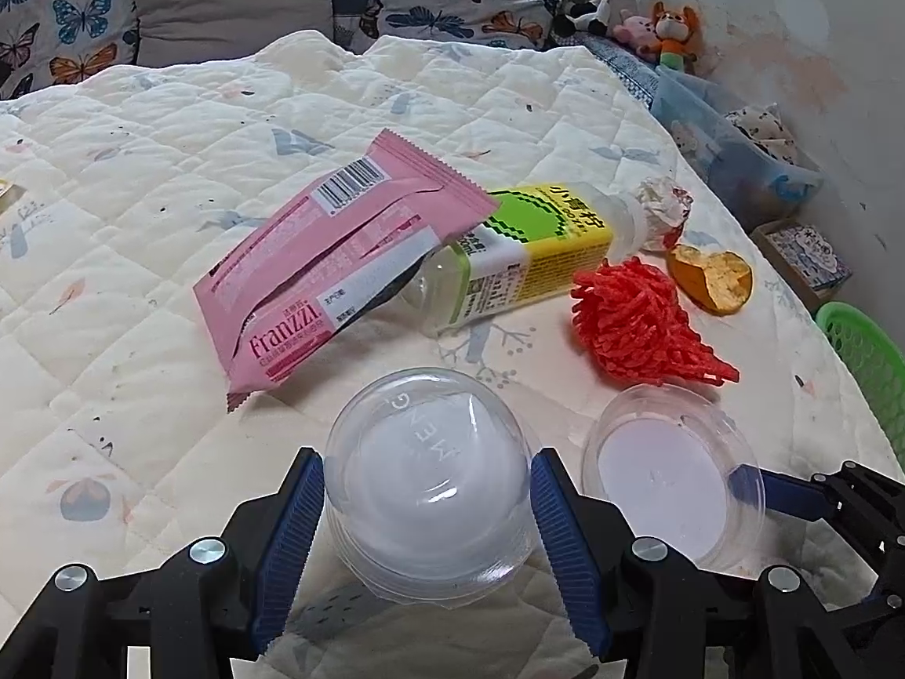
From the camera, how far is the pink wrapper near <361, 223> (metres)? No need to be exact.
0.19
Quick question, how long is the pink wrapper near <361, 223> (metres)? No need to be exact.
0.12
